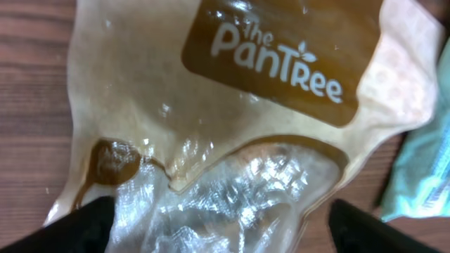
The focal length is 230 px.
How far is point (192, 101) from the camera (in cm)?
8.3
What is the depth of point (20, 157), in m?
0.111
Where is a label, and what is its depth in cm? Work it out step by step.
Location: (285, 49)
Opposite edges: (197, 14), (367, 66)
Size in pixels = sqrt((367 - 197)^2 + (66 - 14)^2) = 178 px
Actual size ≈ 6.9 cm
Depth = focal length * actual size / size in pixels = 230 * 6.9 / 178 = 8.9 cm
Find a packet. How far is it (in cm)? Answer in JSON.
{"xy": [213, 80], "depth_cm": 8.0}
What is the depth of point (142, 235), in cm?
10.7
